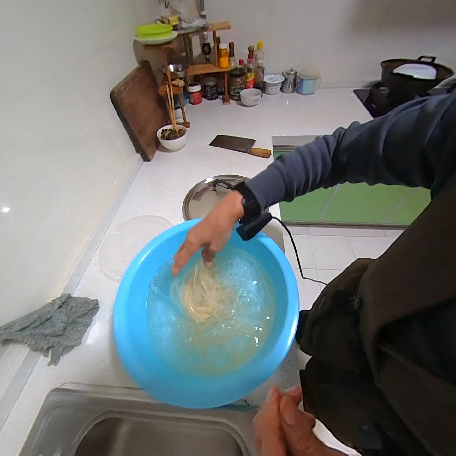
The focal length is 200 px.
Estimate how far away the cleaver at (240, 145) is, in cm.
88.6
